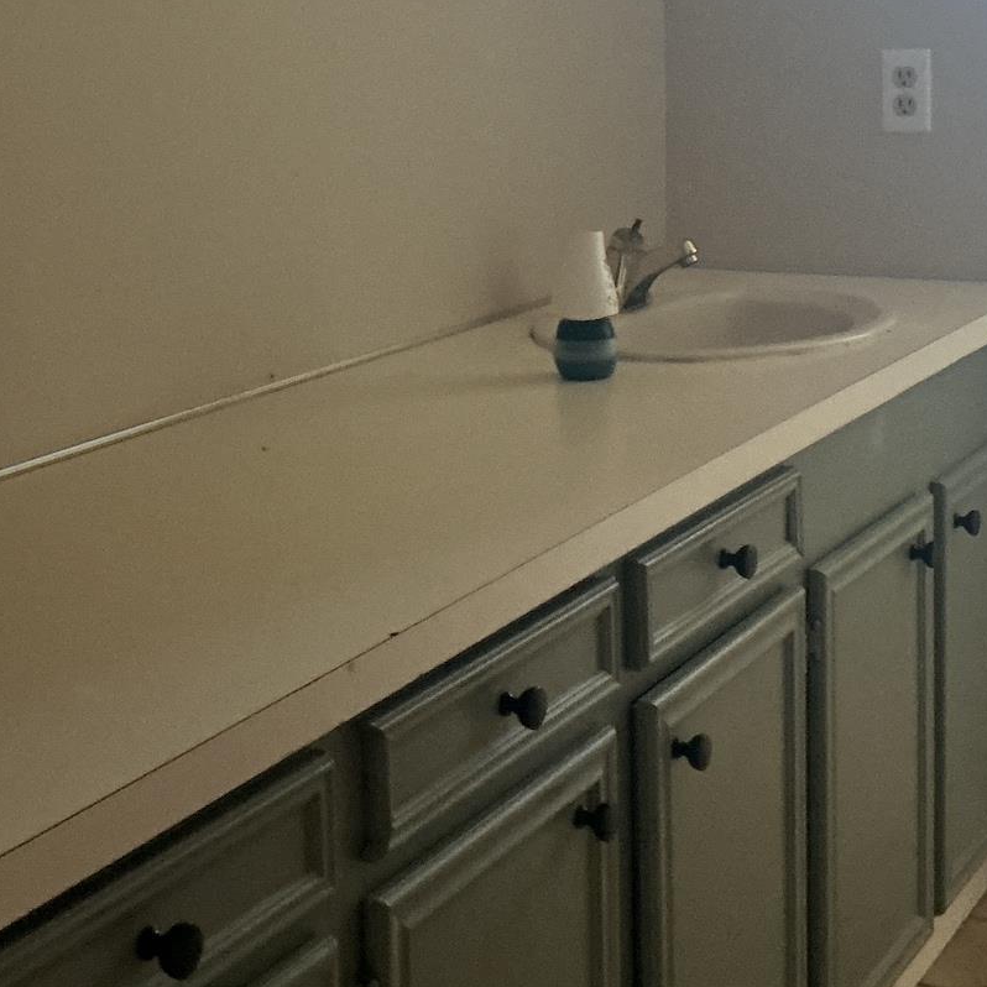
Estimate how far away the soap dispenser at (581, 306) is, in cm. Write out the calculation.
Opposite edges: (588, 231), (584, 381)
Real span: about 16.8 cm
Span in pixels = sqrt((588 - 584)^2 + (381 - 231)^2) = 150 px
Focal length: about 2050 px
Depth = focal length * real span / span in pixels = 2050 * 16.8 / 150 = 229.6 cm
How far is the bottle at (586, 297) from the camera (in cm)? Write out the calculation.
Opposite edges: (588, 231), (585, 381)
Real span: about 16.8 cm
Span in pixels = sqrt((588 - 585)^2 + (381 - 231)^2) = 150 px
Depth = focal length * real span / span in pixels = 2050 * 16.8 / 150 = 229.6 cm
